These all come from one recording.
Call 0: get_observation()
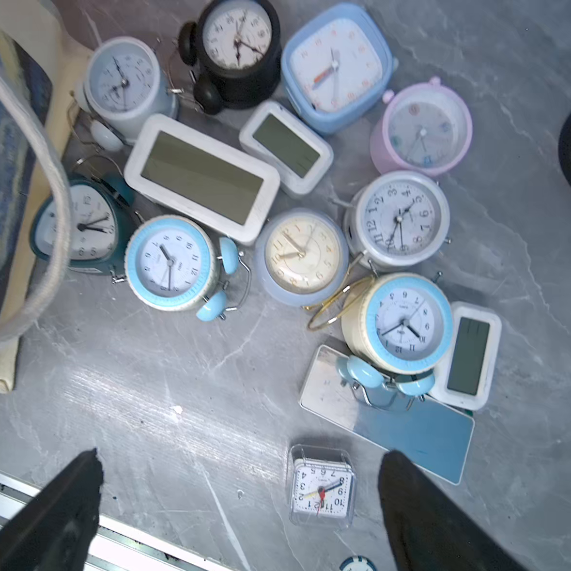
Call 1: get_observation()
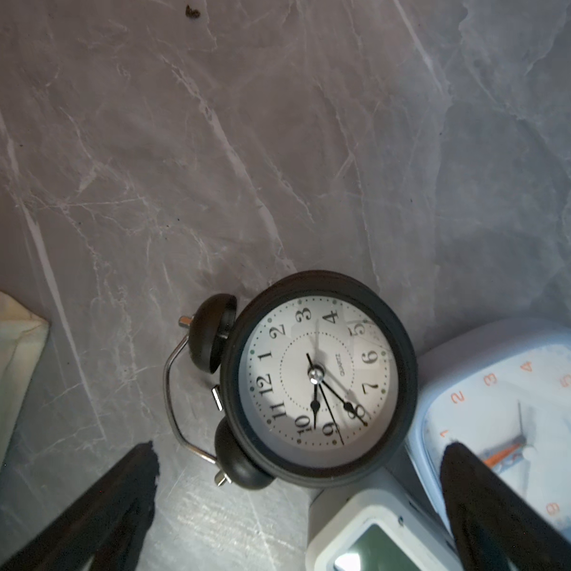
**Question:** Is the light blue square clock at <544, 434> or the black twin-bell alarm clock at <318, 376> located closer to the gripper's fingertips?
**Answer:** black twin-bell alarm clock

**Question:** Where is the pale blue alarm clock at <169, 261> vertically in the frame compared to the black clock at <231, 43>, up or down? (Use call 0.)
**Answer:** down

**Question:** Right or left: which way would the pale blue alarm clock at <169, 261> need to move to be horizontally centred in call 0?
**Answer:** right

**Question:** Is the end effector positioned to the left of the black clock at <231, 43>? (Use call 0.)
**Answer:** no

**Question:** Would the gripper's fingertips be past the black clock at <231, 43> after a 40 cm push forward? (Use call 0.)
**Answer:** yes

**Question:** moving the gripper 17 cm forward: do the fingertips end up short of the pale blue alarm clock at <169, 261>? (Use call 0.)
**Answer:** yes

